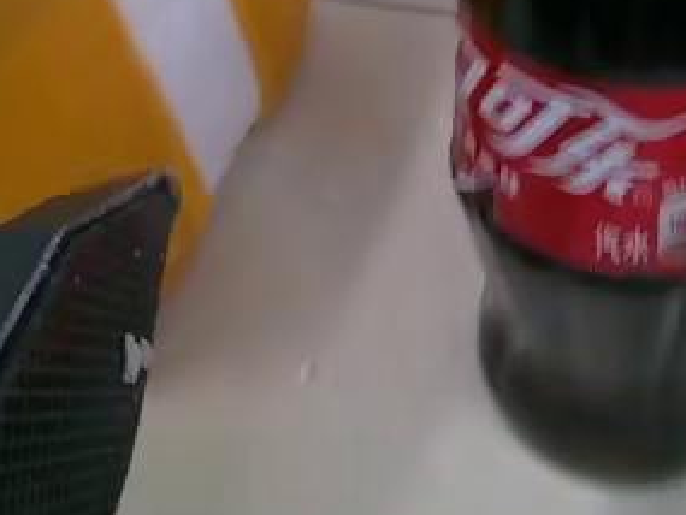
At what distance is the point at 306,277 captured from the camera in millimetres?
217

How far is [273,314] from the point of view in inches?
8.41

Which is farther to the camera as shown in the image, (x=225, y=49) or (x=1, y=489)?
(x=225, y=49)

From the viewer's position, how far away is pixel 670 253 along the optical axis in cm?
12.8

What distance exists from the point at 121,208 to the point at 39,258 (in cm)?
1.5

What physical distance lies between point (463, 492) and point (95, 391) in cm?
12.0

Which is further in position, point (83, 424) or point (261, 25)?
point (261, 25)

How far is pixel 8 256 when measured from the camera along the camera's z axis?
0.246 feet

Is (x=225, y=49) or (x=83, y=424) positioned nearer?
(x=83, y=424)

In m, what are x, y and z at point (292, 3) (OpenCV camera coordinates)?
(-0.013, -0.068, 0.247)

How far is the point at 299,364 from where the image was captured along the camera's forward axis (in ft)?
0.676

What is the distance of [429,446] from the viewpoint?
0.631 ft

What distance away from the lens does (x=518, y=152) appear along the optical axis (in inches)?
5.02

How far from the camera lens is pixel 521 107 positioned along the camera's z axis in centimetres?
12.2

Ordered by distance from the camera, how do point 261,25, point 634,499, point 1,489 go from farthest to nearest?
point 261,25 > point 634,499 > point 1,489

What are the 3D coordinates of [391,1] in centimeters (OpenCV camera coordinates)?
(1.4, -7.3, 26.5)

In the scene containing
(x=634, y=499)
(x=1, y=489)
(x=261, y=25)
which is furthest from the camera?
(x=261, y=25)

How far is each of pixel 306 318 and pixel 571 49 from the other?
0.112m

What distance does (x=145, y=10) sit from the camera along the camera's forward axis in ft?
0.608

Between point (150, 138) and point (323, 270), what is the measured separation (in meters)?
0.049

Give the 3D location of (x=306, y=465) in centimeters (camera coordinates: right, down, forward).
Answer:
(-0.7, 4.1, 19.4)
